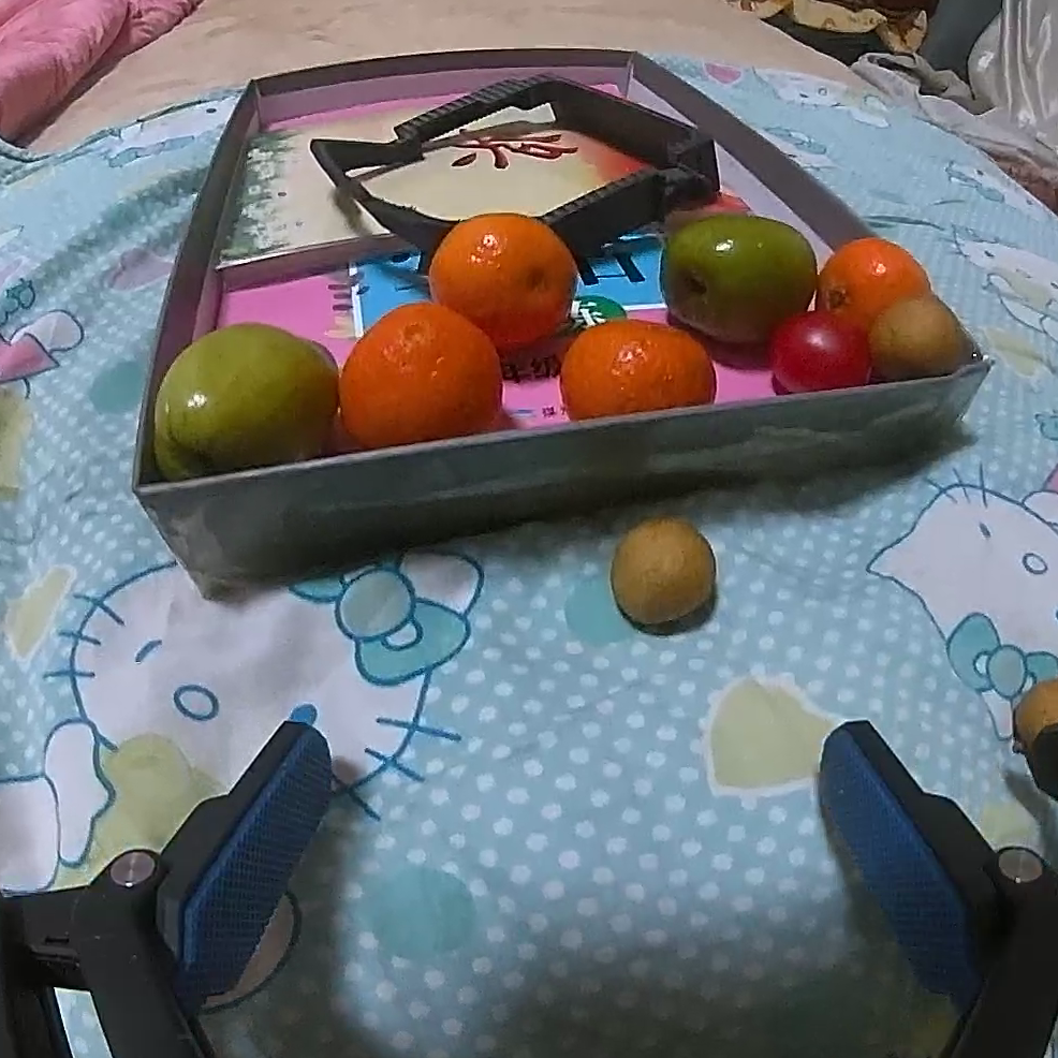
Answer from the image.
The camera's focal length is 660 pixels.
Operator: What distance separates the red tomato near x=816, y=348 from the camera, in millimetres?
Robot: Depth: 167 mm.
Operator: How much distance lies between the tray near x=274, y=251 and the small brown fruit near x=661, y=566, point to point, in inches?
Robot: Straight line: 6.5 in.
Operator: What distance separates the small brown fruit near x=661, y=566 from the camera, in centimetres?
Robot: Depth: 13.7 cm.
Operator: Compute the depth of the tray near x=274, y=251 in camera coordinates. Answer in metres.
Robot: Estimated at 0.188 m.
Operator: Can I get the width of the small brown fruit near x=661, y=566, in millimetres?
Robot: Around 23 mm, I'd say.
